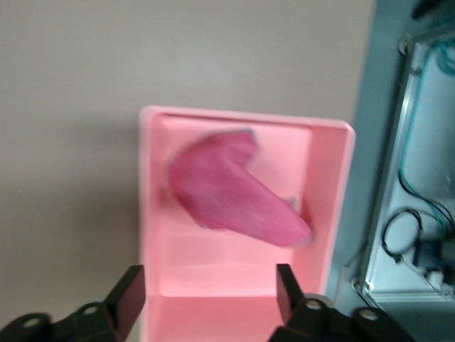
What's the left-right and up-down distance between where the gripper is pointing and the cloth located at x=234, y=197, in cm? 2.1 to the right, then 0.1 up
How far does the arm still need to advance before the fingertips are even with the cloth located at x=234, y=197, in cm? 21.3
